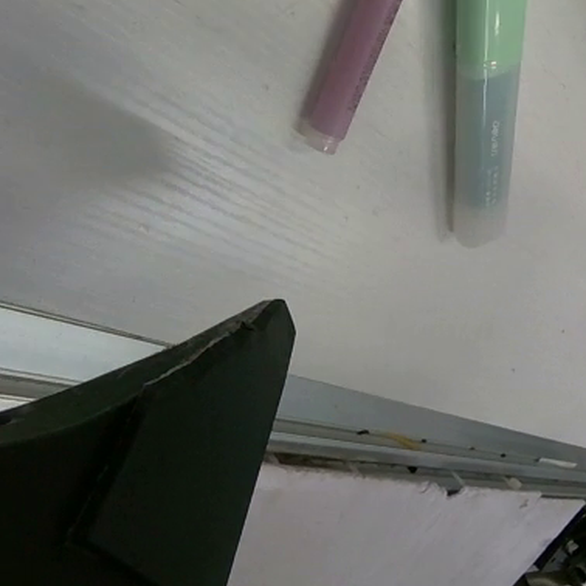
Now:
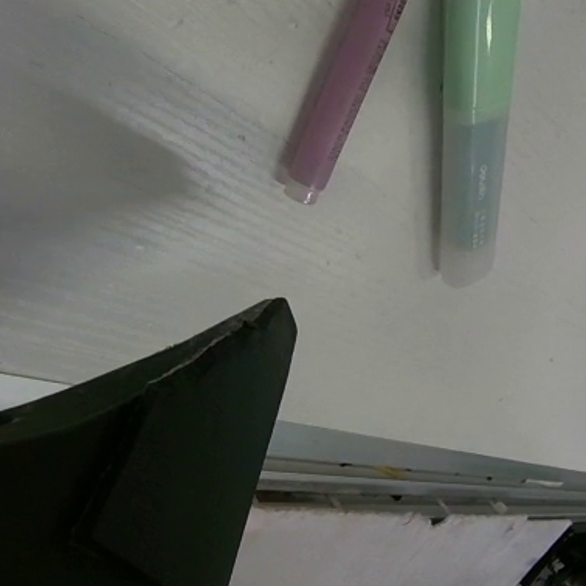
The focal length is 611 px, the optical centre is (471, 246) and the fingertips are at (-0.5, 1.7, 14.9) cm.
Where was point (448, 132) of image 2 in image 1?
[461, 86]
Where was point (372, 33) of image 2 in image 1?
out of view
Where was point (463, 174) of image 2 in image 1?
[476, 131]
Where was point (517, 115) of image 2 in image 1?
[527, 74]
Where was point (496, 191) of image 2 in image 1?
[508, 149]
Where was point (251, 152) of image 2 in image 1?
[272, 103]
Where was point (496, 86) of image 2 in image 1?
[507, 41]
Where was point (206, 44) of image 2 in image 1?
out of view
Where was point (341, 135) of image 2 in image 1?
[360, 86]
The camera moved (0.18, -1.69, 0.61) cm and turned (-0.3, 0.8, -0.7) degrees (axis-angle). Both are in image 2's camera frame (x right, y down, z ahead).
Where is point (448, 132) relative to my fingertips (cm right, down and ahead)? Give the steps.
In image 1: (461, 86)
Lens distortion: small
Without the rotation = (461, 86) rotated by (0.3, -0.8, 0.7) degrees = (454, 82)
Shift in y = 82 - 132 = -50 px
Pixels from centre = 82 - 246 = -164 px
Depth = (focal length * move down - pixels from centre * move ahead) / shift = (611 * (-1.69) - (-164) * 0.61) / (-50) = (-1032.59 - (-100.04)) / (-50) = -932.55 / (-50) = 18.7 cm
Right of the camera = (x - centre x) * depth / focal length = (448 - 471) * 18.7 / 611 = -0.7 cm
Down from the camera = (y - centre y) * depth / focal length = (132 - 246) * 18.7 / 611 = -3.5 cm
Offset = (right, down, depth) - fingertips = (-0.7, -3.5, 18.7) - (-0.5, 1.7, 14.9) = (-0.2, -5.2, 3.8) cm
Between the fingers? no
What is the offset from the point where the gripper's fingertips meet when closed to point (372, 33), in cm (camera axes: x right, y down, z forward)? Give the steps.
In image 1: out of view, so can't triangulate
Estimated depth ≈ 16.1 cm
Right of the camera = (x - centre x) * depth / focal length = (372 - 471) * 16.1 / 611 = -2.6 cm
Down from the camera = (y - centre y) * depth / focal length = (33 - 246) * 16.1 / 611 = -5.6 cm
Offset = (right, down, depth) - fingertips = (-2.6, -5.6, 16.1) - (-0.5, 1.7, 14.9) = (-2.1, -7.3, 1.2) cm
Between the fingers? no
